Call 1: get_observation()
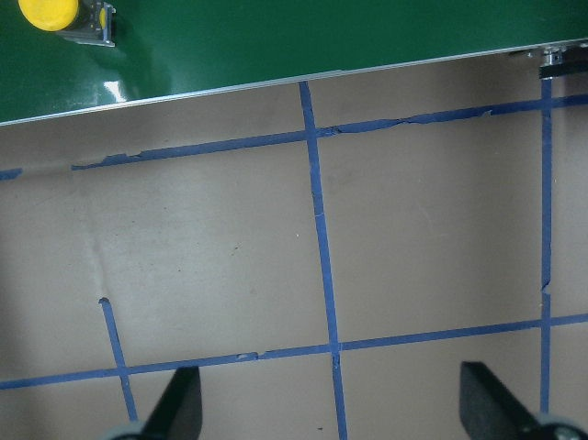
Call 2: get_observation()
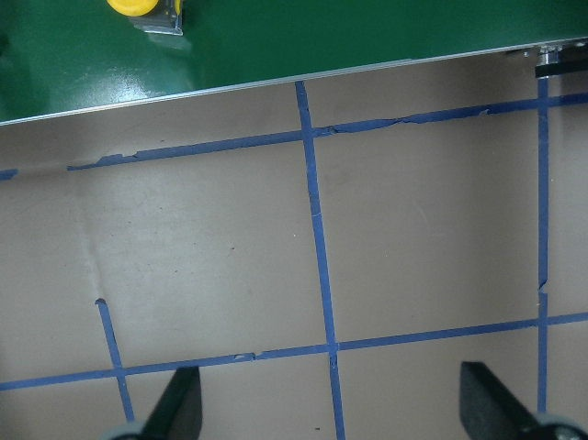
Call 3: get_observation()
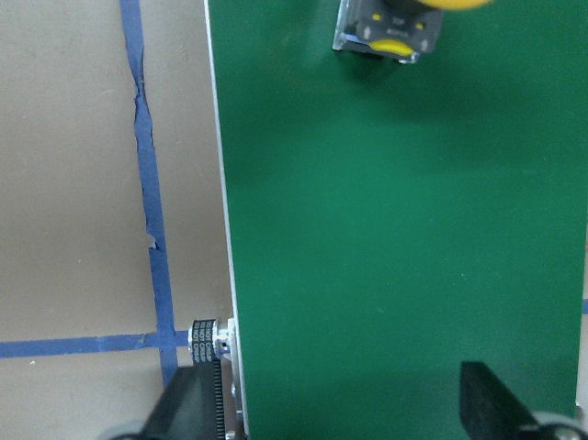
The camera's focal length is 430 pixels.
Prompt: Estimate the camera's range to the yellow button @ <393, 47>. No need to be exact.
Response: 14 cm.

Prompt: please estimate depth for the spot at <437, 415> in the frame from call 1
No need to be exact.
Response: 50 cm.

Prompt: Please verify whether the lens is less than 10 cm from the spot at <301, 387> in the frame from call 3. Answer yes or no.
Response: No.

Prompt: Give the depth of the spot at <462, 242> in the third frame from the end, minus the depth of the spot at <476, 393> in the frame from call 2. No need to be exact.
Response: 32 cm.

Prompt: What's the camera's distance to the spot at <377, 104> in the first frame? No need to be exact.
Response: 42 cm.

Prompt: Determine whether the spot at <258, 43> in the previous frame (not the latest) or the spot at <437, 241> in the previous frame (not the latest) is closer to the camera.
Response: The spot at <258, 43> in the previous frame (not the latest).

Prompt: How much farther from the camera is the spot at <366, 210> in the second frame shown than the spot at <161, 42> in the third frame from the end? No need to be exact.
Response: 10 cm.

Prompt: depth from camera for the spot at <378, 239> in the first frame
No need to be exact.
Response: 45 cm.

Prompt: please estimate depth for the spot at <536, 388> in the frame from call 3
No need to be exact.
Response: 19 cm.

